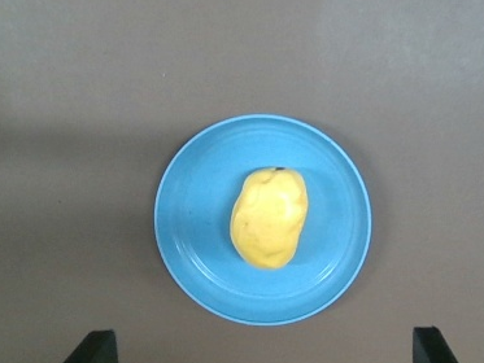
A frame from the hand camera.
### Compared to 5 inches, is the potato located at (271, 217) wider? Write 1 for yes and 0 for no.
0

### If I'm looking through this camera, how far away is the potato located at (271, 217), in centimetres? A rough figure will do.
About 42 centimetres.

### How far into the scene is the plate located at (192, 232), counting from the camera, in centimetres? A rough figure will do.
The camera is 47 centimetres from the plate located at (192, 232).

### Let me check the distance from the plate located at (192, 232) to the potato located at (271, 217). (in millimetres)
Estimated: 95 millimetres.

